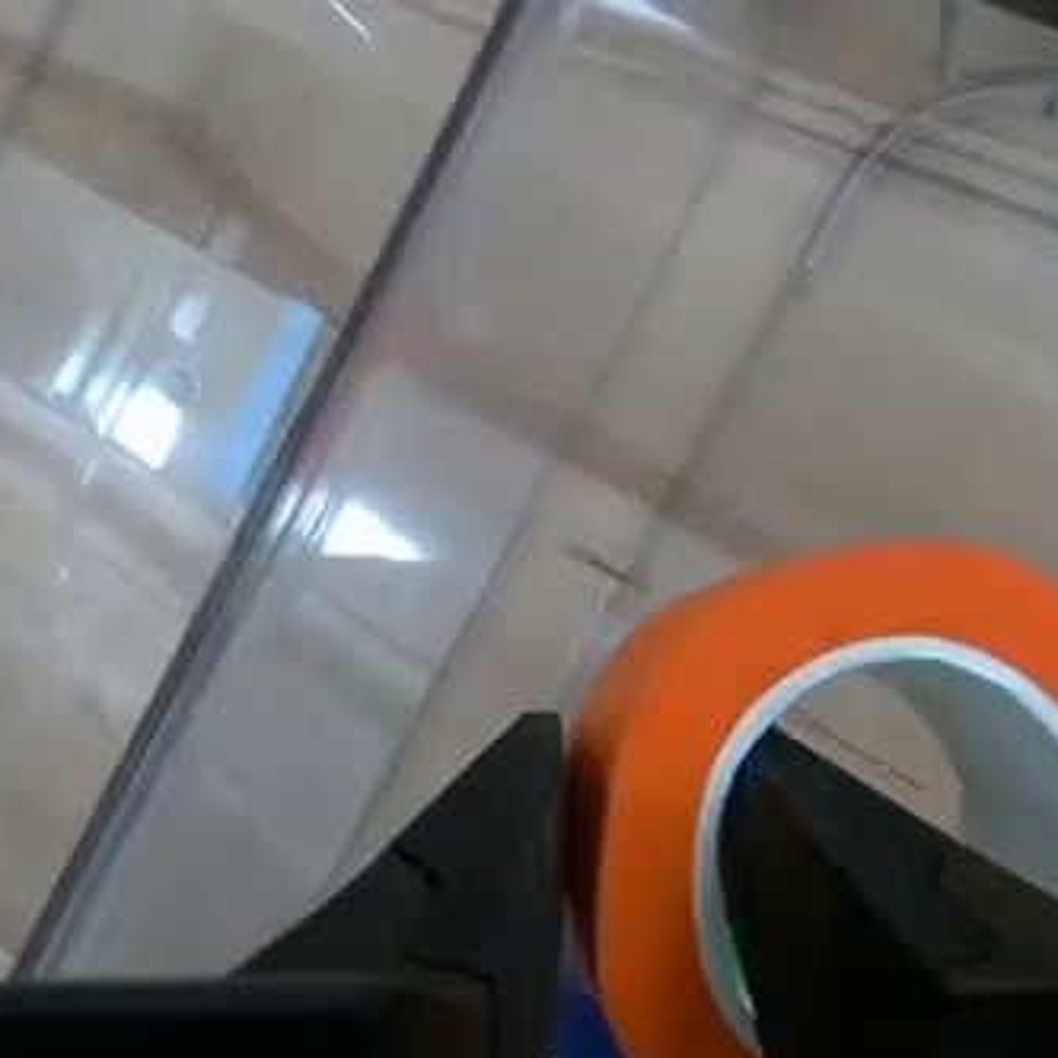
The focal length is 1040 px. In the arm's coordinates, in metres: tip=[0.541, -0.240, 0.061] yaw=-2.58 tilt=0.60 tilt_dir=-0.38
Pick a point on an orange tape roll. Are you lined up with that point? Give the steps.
Orange tape roll: at (932, 616)
Going straight down, the gripper lands at: (650, 752)
Offset right in the image ≈ 0.029 m
Offset up in the image ≈ 0.014 m
Image right, in the arm's axes = (cos(yaw), sin(yaw)) = (cos(-2.58), sin(-2.58)) = (-0.846, -0.533)
Image up, in the arm's axes = (-sin(yaw), cos(yaw)) = (0.533, -0.846)
Move = offset right × image right + offset up × image up = 0.029 × (-0.846, -0.533) + 0.014 × (0.533, -0.846) = (-0.017, -0.027) m
Goal = tip + move = (0.541, -0.240) + (-0.017, -0.027) = (0.524, -0.267) m
Distance to move = √((-0.017)² + (-0.027)²) = 0.032 m
Lined up (within 0.02 m)? 0.032 ≥ 0.02, so no
